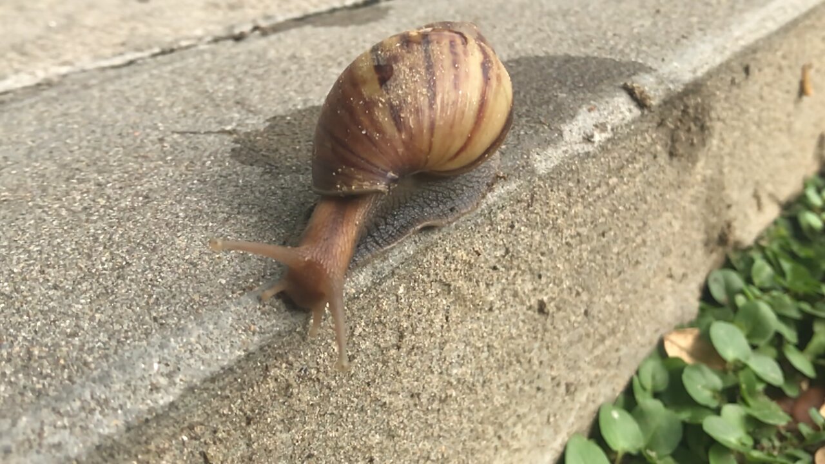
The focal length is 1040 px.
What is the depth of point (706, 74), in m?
0.344
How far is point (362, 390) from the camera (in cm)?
26.6
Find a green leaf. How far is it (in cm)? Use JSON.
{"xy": [659, 426], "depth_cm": 32.8}
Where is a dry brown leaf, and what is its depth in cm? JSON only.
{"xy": [692, 348], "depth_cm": 35.9}
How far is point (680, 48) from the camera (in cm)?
35.4
